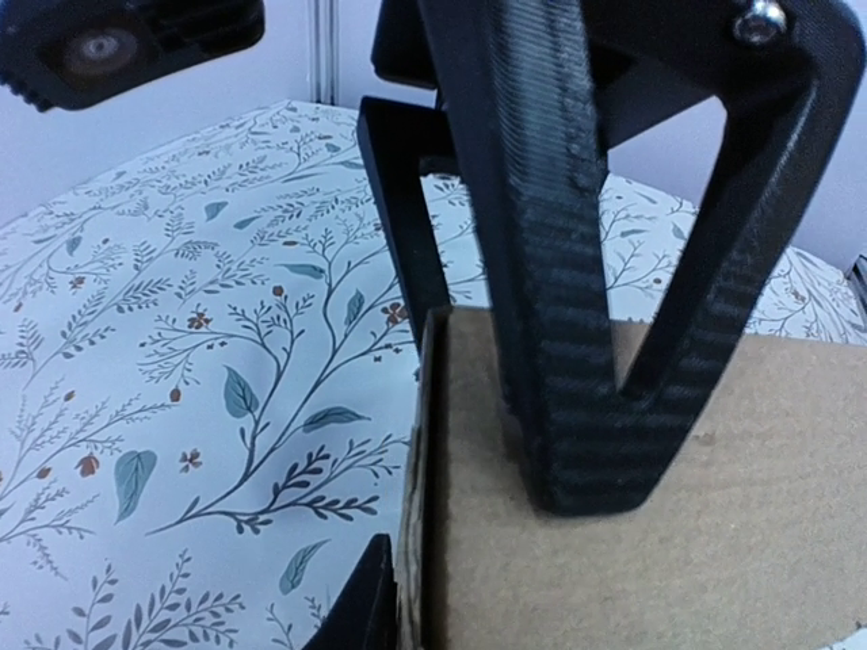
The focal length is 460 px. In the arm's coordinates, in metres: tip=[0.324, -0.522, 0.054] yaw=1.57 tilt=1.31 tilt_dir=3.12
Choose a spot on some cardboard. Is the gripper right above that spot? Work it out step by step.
Cardboard: at (741, 554)
Going straight down, the gripper lands at: (431, 557)
Gap right in the image: about 0.040 m
Gap up in the image: about -0.021 m
Image right, in the arm's axes = (cos(yaw), sin(yaw)) = (cos(1.57), sin(1.57)) = (0.001, 1.000)
Image up, in the arm's axes = (-sin(yaw), cos(yaw)) = (-1.000, 0.001)
Move = gap right * image right + gap up * image up = 0.040 * (0.001, 1.000) + (-0.021) * (-1.000, 0.001) = (0.021, 0.040) m
New position = tip + move = (0.324, -0.522) + (0.021, 0.040) = (0.345, -0.482) m
Length of the move = sqrt(0.021^2 + 0.040^2) = 0.045 m
Lined up (within 0.02 m)? 0.045 >= 0.02, so no
